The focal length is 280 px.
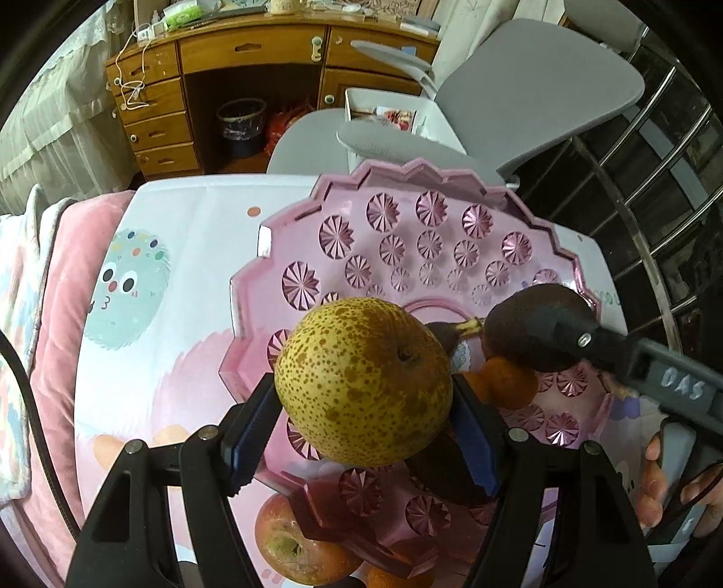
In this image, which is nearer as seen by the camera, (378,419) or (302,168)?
(378,419)

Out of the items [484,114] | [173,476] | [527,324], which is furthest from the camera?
[484,114]

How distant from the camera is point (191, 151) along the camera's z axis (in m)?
0.861

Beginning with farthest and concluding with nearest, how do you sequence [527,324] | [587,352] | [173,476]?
[527,324] → [587,352] → [173,476]

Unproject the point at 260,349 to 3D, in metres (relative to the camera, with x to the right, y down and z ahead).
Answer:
(-0.049, 0.021, 0.129)

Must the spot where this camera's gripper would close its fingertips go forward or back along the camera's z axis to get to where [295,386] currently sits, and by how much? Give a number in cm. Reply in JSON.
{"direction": "back", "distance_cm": 4.1}

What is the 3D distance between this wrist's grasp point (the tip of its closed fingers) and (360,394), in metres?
0.049

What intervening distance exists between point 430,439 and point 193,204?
27.2cm

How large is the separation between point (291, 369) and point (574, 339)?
0.129 meters

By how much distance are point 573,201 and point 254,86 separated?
1364 millimetres

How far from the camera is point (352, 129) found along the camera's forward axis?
0.263 metres

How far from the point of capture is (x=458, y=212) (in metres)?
0.212

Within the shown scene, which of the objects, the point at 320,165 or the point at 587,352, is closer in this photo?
the point at 587,352

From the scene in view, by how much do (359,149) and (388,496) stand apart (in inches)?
11.85

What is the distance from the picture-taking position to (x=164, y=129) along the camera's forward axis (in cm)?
71.8

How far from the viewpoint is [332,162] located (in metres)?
0.554

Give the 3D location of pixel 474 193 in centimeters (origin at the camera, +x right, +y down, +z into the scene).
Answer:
(9.5, -9.4, 20.4)

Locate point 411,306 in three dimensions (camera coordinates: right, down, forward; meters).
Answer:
(0.041, 0.000, 0.218)

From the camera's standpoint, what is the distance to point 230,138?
3.263 feet

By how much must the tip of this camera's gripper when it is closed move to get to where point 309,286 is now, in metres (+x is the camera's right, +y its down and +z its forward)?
(-0.030, -0.047, 0.037)

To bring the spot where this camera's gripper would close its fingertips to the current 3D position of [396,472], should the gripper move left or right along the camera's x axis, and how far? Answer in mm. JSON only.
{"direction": "right", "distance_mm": 22}

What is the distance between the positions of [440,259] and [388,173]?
0.273ft

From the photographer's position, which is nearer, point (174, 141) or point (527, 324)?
point (527, 324)

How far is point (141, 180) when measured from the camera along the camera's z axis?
933 millimetres

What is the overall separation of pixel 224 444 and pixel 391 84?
3.284 feet

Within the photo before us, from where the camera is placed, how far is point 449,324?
0.650ft

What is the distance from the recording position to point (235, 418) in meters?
0.082
